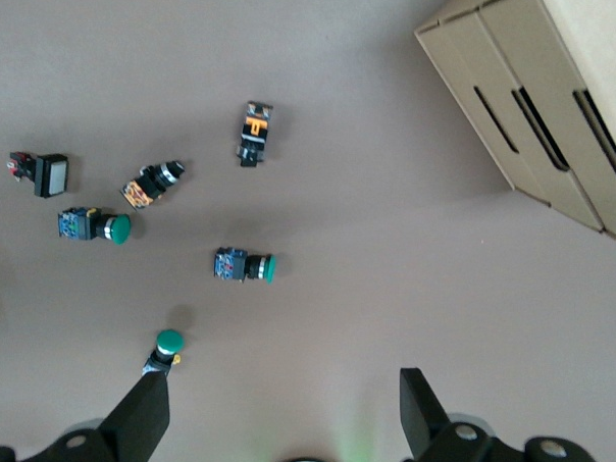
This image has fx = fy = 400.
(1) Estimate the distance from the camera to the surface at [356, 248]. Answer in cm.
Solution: approx. 54.5 centimeters
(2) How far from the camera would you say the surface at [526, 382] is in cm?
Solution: approx. 63.9 centimeters
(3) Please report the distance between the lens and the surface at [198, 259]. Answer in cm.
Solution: approx. 54.5 centimeters
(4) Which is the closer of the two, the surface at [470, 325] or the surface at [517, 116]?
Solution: the surface at [517, 116]
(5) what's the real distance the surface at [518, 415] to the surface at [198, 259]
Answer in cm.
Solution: approx. 59.2 centimeters
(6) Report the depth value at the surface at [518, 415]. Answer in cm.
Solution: approx. 66.3 centimeters
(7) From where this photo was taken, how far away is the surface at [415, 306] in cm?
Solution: approx. 58.1 centimeters
